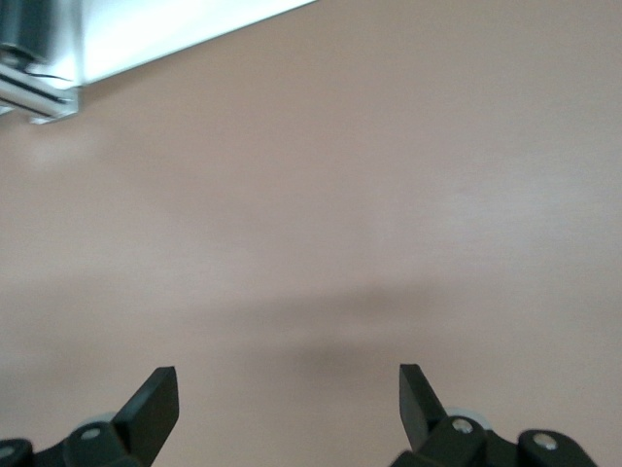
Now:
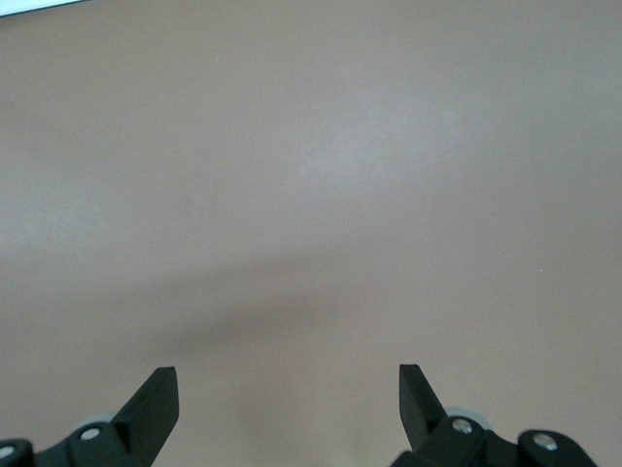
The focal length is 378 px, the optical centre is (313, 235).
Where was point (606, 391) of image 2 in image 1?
out of view
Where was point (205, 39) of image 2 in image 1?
[418, 48]
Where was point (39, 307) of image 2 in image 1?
hidden
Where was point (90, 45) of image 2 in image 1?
[254, 73]
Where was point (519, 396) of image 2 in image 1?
out of view
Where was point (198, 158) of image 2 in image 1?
[396, 230]
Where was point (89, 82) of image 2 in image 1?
[248, 121]
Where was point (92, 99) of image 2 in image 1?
[249, 144]
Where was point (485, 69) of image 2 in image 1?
out of view
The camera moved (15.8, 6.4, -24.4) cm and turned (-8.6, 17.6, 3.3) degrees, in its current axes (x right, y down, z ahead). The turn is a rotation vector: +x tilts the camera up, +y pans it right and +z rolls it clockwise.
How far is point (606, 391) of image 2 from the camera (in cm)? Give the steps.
In image 1: out of view, so can't triangulate
Depth ≈ 65.9 cm
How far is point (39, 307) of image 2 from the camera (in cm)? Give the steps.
In image 1: hidden, so can't triangulate
Depth ≈ 67.1 cm
